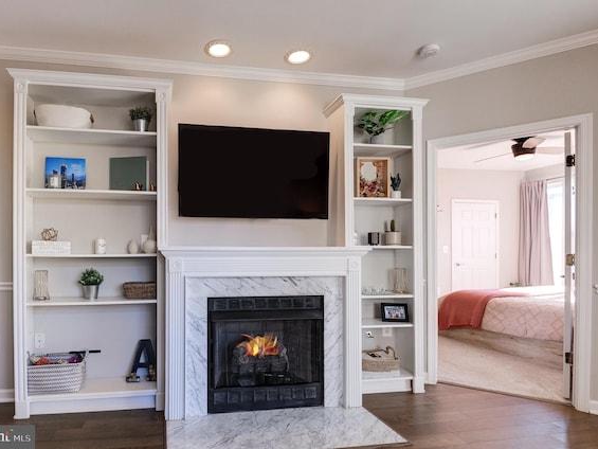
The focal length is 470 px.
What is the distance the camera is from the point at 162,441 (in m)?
2.78

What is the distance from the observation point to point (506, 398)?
3544 millimetres

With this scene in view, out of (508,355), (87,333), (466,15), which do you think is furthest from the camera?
(508,355)

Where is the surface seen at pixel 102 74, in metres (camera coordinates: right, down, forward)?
(-1.42, -1.08, 3.39)

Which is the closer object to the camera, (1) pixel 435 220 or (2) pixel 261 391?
(2) pixel 261 391

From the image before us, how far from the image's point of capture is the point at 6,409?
3235 mm

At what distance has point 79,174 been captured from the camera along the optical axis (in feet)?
11.3

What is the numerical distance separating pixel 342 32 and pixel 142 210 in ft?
6.38

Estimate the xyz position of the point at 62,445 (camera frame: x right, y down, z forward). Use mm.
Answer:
(-1356, 1268, 2708)

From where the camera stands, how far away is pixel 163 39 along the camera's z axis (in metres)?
3.26

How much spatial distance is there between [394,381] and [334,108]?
2219 millimetres

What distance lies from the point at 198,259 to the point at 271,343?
81 centimetres

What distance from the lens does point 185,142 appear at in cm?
340

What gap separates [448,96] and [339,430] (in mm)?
2715

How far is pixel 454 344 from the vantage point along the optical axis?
544 centimetres

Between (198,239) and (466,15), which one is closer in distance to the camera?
(466,15)

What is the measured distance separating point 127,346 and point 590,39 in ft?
13.1

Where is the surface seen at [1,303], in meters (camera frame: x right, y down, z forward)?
(-2.14, 0.57, 3.39)

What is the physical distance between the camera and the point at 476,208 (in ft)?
25.8

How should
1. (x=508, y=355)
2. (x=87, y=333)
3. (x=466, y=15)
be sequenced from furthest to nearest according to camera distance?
(x=508, y=355)
(x=87, y=333)
(x=466, y=15)

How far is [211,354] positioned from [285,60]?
7.35 ft

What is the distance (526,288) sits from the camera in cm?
614
